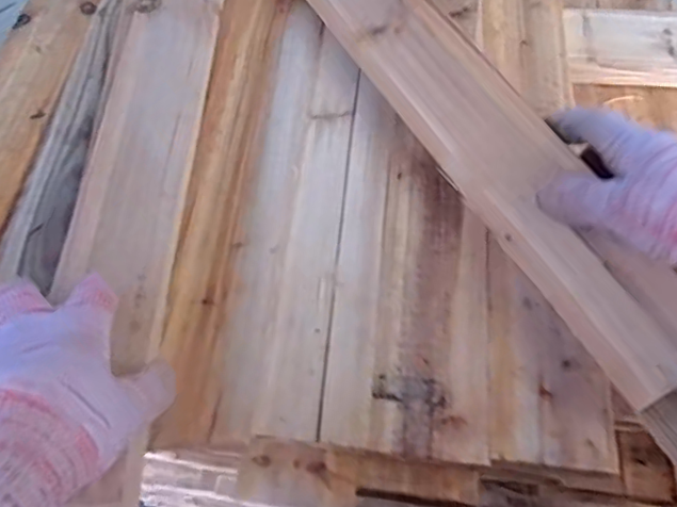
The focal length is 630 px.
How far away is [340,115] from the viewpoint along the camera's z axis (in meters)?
0.508

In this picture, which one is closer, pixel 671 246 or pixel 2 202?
pixel 671 246

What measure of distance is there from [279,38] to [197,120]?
0.128 m

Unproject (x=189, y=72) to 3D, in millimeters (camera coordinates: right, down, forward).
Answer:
(-121, -146, 494)

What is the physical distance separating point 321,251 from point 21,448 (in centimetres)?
23.3

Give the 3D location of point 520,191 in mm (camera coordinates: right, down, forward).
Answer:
(120, -42, 417)

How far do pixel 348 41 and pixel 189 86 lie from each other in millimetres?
138

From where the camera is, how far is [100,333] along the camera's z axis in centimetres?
33.5

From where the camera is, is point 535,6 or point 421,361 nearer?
point 421,361

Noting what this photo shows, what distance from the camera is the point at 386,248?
1.481 ft

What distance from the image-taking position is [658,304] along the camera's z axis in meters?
0.369

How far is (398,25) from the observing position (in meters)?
0.490

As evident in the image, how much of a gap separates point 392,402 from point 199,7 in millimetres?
361

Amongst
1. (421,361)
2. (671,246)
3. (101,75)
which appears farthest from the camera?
(101,75)

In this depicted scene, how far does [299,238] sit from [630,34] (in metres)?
0.379

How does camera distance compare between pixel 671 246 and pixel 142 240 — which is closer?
pixel 671 246

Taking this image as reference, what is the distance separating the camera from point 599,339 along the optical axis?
1.251ft

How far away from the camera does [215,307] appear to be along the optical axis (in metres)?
0.435

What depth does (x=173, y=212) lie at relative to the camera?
43.3cm

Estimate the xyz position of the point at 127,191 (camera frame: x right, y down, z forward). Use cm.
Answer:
(-14.9, -4.4, 43.9)

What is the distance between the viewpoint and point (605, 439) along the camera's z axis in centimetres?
38.9

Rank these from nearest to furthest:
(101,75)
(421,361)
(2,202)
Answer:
1. (421,361)
2. (2,202)
3. (101,75)

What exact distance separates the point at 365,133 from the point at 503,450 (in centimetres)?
24.9
